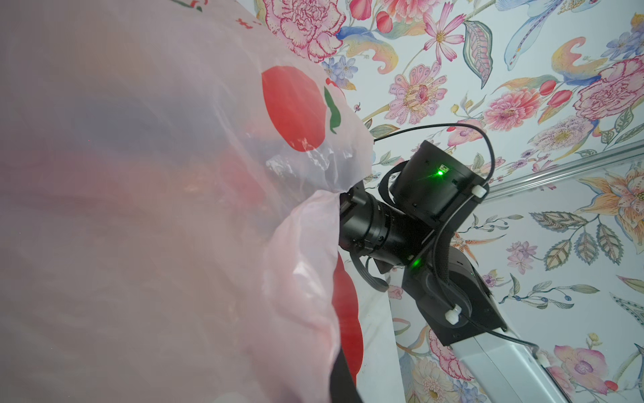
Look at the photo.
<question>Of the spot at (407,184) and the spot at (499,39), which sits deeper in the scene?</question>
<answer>spot at (499,39)</answer>
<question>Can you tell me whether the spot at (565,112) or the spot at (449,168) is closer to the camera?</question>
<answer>spot at (449,168)</answer>
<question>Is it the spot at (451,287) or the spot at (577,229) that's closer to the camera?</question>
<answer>spot at (451,287)</answer>
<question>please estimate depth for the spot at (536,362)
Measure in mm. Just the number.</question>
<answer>204</answer>
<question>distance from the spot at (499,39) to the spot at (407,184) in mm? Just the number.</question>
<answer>452</answer>
